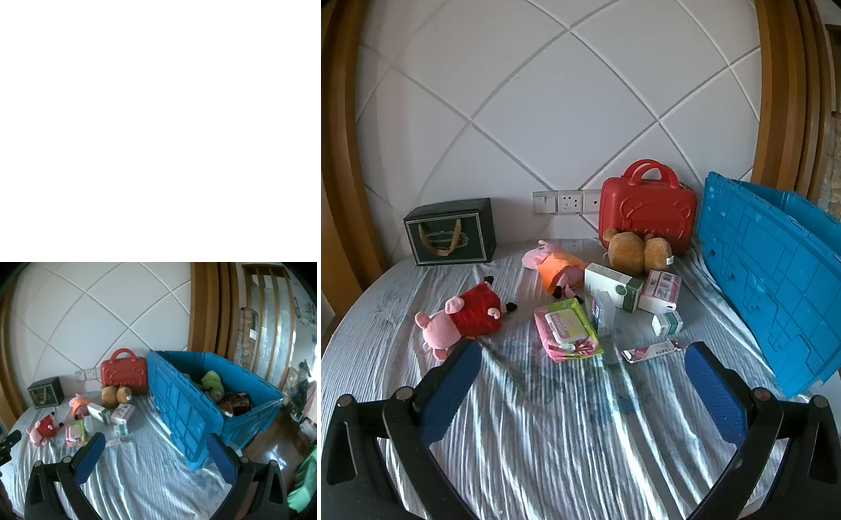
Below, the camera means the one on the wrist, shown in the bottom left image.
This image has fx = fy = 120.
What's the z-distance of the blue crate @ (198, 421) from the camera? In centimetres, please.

Roughly 22.6 cm.

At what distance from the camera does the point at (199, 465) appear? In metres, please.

Maybe 0.286 m.

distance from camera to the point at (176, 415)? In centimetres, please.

Somewhere near 32.8 cm.

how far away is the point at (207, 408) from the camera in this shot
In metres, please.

0.212 m, roughly.

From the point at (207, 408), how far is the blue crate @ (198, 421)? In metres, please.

They're about 0.032 m apart.

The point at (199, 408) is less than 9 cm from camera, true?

no

